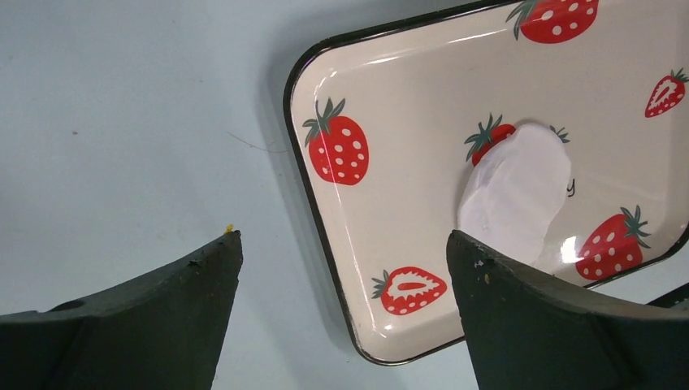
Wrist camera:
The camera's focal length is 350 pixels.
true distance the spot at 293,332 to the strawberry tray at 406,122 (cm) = 19.3
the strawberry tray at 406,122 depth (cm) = 25.9
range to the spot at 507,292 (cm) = 9.3
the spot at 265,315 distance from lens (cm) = 28.0
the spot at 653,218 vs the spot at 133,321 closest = spot at 133,321
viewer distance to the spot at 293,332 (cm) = 29.0
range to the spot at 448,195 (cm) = 28.4
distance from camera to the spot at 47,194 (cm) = 22.1
